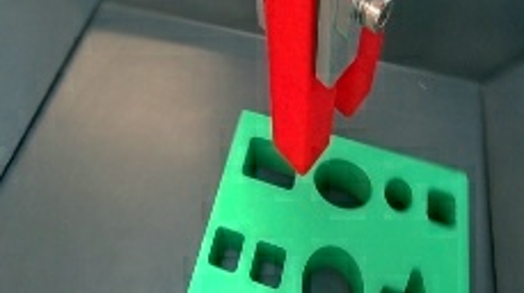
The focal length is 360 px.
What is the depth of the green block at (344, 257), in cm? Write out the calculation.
Physical size ≈ 23.4 cm
Edge pixels: (200, 257), (467, 257)
Apparent size = 467 − 200 = 267 px
Distance = focal length × physical size ÷ apparent size = 360 × 23.4 ÷ 267 = 31.6 cm
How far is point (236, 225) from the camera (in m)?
0.33
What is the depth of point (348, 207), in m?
0.38
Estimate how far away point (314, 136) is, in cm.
17.2
